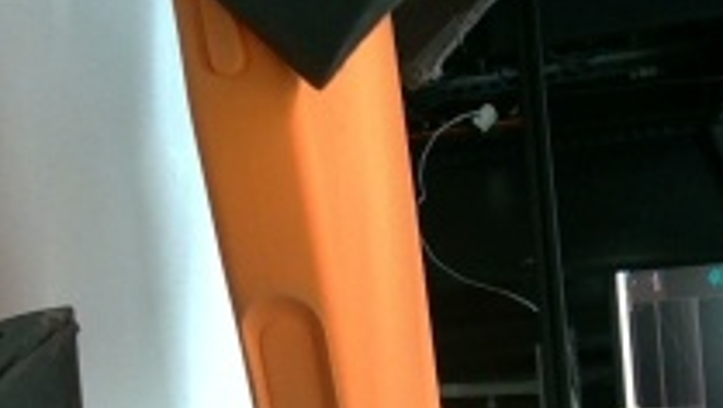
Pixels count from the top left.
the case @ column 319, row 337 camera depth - 0.07 metres
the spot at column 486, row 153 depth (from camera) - 1.65 metres
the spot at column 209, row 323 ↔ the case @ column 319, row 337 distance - 0.16 metres
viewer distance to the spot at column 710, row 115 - 1.55 metres
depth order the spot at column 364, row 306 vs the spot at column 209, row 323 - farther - the spot at column 209, row 323
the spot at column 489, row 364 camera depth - 1.51 metres
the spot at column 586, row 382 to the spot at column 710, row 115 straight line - 0.59 metres
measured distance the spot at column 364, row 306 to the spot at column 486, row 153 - 1.60 metres
